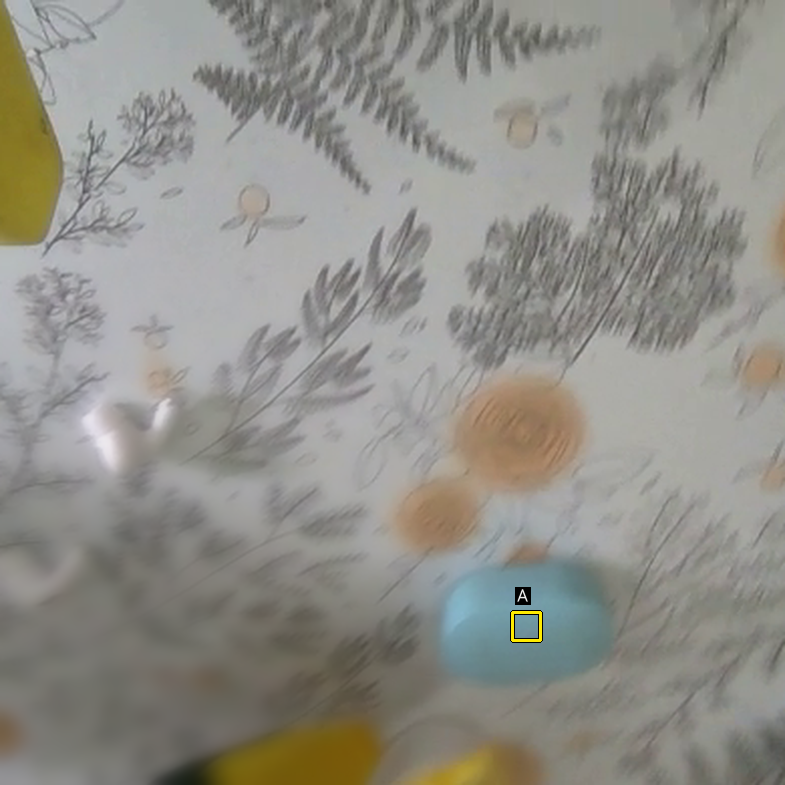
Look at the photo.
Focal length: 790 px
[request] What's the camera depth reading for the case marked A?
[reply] The depth is 26.4 centimeters.
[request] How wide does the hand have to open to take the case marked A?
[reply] Roughly 4.2 centimeters.
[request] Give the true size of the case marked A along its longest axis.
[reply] Roughly 5.9 centimeters at its longest.
